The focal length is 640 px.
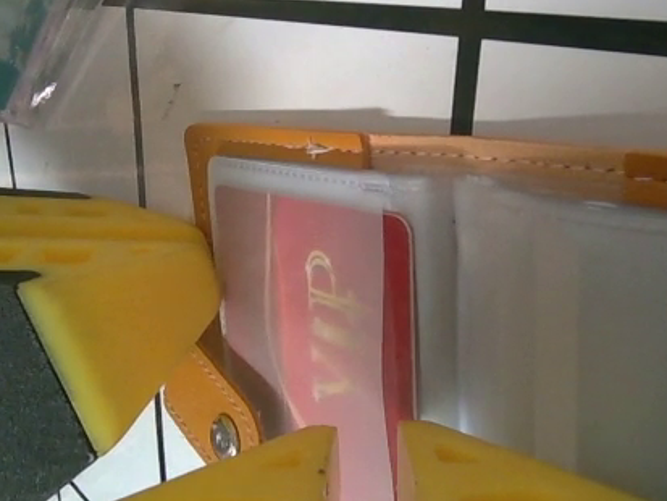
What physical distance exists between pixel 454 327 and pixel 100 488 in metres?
0.212

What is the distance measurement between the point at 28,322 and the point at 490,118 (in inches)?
3.18

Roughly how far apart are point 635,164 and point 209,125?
92mm

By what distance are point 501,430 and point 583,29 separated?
56 mm

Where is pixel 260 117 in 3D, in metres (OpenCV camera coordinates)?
(-0.015, -0.027, 0.128)

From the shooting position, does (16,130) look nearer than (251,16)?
No

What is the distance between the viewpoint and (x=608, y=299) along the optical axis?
0.074m

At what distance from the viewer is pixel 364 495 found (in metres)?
0.118

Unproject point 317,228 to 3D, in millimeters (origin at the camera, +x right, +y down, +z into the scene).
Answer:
(-3, -4, 110)

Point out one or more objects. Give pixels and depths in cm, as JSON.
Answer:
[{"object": "red card", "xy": [323, 311], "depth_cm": 11.4}]

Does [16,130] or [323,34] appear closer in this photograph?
[323,34]

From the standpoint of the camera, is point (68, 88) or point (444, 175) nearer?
point (444, 175)

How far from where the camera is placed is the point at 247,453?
82mm

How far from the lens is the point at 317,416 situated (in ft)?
0.401

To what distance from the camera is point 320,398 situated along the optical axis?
12.0 cm

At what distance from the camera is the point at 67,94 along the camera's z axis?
193 mm

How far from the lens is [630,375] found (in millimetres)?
74

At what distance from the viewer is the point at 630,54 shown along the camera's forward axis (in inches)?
2.94
